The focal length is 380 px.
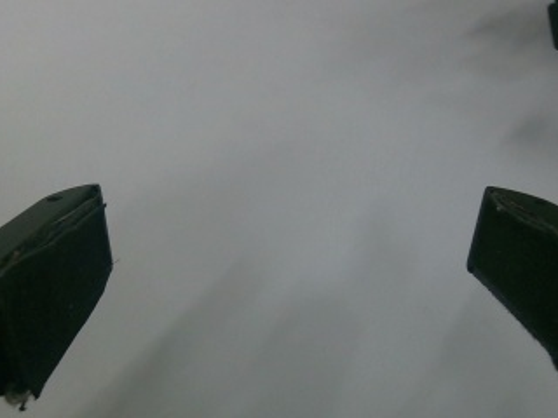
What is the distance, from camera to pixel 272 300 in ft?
0.435

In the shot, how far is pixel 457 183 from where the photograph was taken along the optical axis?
16.5cm

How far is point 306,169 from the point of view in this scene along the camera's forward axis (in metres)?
0.167

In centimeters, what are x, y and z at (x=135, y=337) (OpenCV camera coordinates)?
(-4.8, 4.3, 12.3)

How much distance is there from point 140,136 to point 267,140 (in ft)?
0.197

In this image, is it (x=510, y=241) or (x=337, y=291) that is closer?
(x=510, y=241)

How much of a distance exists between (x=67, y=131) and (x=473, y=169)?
0.619ft

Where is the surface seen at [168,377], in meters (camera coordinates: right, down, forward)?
(-0.035, 0.053, 0.117)

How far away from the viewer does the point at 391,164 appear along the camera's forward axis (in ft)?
0.556

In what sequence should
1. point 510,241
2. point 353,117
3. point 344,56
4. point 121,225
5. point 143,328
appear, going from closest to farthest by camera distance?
1. point 510,241
2. point 143,328
3. point 121,225
4. point 353,117
5. point 344,56

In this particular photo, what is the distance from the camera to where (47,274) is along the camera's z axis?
0.068m

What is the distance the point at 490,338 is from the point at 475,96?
127mm

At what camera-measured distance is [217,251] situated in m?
0.143

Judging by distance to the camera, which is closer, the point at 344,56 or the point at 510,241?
the point at 510,241

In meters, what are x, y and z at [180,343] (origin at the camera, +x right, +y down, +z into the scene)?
(-0.032, 0.044, 0.123)

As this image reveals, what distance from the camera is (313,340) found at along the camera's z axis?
0.125 m

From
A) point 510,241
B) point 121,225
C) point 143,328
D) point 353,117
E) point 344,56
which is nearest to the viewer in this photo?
point 510,241

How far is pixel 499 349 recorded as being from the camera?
0.127 m

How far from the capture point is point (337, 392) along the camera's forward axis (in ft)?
0.381

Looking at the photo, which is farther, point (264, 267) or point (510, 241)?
point (264, 267)

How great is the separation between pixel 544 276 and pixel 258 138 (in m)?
0.129

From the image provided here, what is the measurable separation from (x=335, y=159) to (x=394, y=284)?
0.203ft

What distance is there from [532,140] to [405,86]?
0.065 metres
